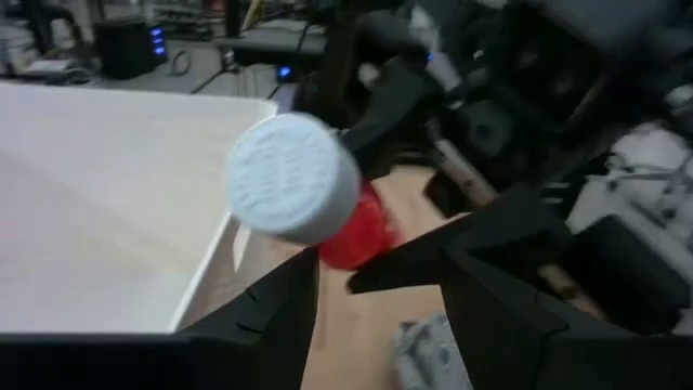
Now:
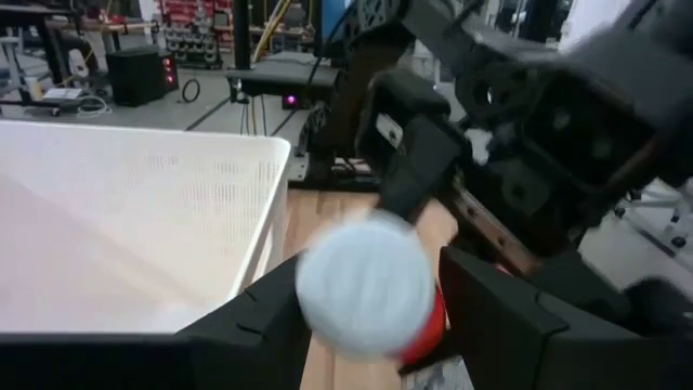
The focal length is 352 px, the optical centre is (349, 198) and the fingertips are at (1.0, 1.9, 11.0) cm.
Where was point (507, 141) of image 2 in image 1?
[480, 84]
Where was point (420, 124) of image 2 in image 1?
[393, 62]
